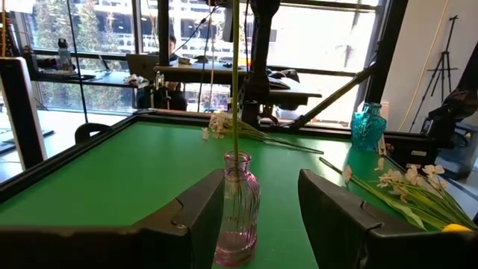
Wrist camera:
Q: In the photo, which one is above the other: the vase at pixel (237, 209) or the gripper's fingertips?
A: the gripper's fingertips
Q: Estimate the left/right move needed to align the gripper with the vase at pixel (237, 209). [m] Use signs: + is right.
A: -0.014
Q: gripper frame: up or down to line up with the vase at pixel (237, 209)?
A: down
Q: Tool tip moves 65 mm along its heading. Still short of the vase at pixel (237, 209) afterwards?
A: yes
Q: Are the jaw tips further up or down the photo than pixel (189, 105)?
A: down
